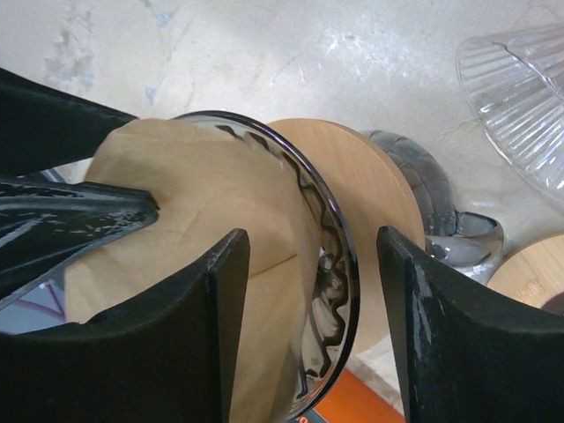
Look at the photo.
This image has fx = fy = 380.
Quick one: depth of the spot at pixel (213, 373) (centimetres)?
11.3 cm

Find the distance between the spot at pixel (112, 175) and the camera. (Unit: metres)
0.152 m

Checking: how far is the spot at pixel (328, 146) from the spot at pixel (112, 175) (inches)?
3.5 in

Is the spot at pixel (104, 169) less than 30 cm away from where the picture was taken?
Yep

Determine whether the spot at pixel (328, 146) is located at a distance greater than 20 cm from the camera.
Nope

